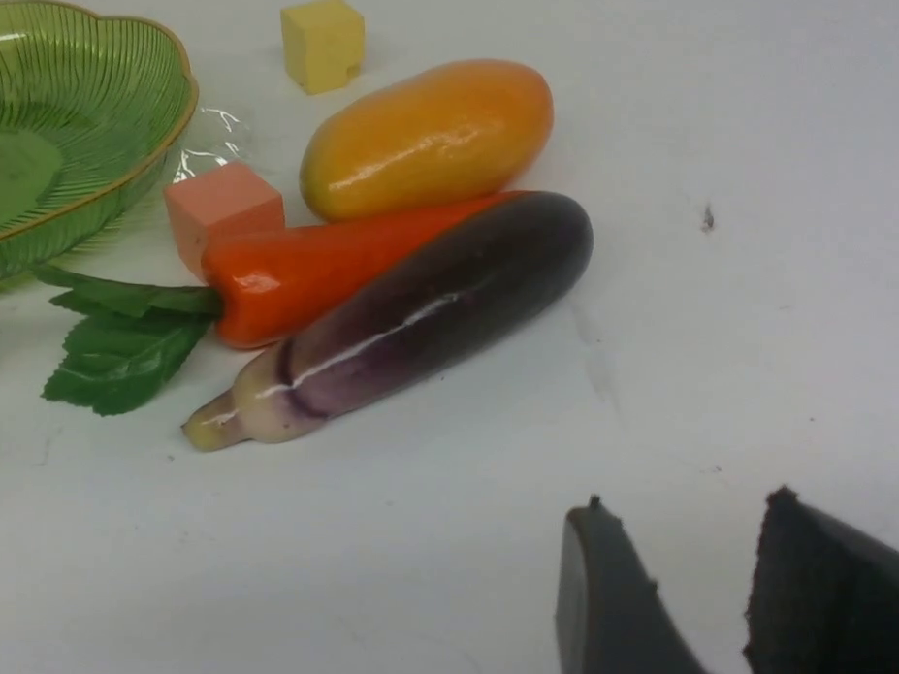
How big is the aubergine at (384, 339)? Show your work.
Actual span ≈ 16.1 cm
Opposite edges: (212, 450), (585, 212)
Span in the image = √((585 - 212)² + (450 - 212)²) = 442 px
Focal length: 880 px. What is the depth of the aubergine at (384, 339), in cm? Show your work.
Depth = focal length × actual span / span in the image = 880 × 16.1 / 442 = 32.1 cm
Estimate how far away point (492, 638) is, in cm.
23.6
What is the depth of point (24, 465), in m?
0.293
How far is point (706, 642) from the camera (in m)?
0.232
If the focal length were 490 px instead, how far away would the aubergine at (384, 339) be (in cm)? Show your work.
Depth = focal length × actual span / span in the image = 490 × 16.1 / 442 = 17.8 cm
